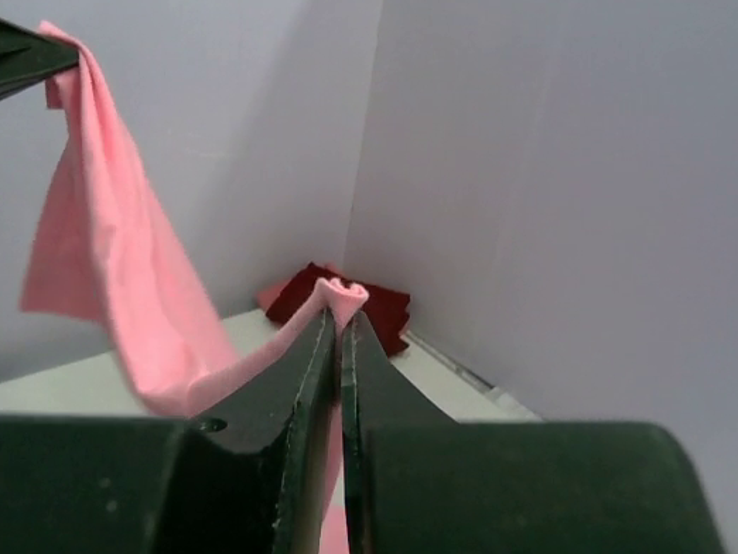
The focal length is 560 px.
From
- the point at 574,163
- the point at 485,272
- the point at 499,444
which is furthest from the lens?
the point at 485,272

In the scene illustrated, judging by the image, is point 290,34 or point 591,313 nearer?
point 591,313

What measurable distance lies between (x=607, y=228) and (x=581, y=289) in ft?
0.359

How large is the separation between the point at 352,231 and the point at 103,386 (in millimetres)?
617

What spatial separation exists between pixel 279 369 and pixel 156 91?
2.891 feet

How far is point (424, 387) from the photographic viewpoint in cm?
101.9

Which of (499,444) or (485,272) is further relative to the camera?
(485,272)

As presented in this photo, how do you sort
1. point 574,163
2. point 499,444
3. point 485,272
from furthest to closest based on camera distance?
point 485,272 → point 574,163 → point 499,444

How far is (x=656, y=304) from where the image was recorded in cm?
80.7

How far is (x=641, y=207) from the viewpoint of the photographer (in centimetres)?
79.3

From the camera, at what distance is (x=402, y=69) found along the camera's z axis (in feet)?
3.485

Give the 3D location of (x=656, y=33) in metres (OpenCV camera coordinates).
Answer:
(0.383, -0.325, 0.723)

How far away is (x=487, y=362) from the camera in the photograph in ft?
3.518

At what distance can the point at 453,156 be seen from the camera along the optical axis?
3.348 ft

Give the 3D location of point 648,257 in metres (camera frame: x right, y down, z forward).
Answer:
(0.405, -0.028, 0.800)

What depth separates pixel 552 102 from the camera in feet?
2.804

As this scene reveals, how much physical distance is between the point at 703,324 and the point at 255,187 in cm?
78.2

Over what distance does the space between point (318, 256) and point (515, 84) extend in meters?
0.574

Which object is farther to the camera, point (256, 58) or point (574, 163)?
point (256, 58)

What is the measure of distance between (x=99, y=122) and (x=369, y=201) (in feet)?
2.666

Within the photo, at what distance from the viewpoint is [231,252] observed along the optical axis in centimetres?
110.0

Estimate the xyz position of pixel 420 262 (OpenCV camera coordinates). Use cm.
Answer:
(10.6, -3.1, 114.4)

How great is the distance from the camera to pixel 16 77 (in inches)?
16.79
